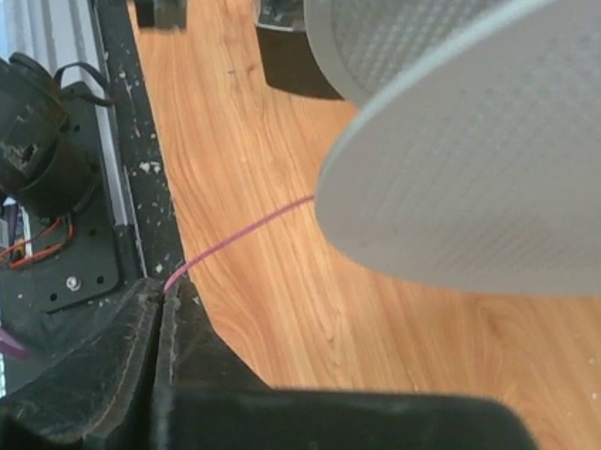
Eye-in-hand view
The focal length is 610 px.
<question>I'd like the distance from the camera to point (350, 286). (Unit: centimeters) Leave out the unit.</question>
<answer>40.2</answer>
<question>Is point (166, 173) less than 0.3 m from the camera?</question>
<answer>Nope.</answer>
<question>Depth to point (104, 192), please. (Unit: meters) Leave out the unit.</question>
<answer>0.457</answer>
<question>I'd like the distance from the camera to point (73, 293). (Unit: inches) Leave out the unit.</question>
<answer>16.9</answer>
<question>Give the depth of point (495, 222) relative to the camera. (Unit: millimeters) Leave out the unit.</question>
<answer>160</answer>
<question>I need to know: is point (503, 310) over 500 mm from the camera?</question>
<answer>Nope.</answer>
